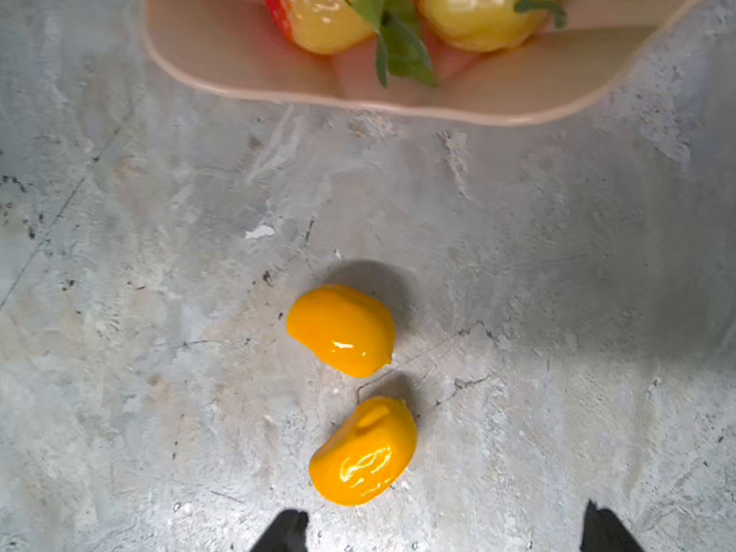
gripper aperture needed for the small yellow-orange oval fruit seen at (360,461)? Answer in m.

0.025 meters

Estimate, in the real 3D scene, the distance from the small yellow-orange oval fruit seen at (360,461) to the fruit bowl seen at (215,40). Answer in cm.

13.1 centimeters

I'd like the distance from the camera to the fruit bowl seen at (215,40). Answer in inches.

5.9 inches

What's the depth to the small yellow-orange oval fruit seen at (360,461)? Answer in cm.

17.5 centimeters

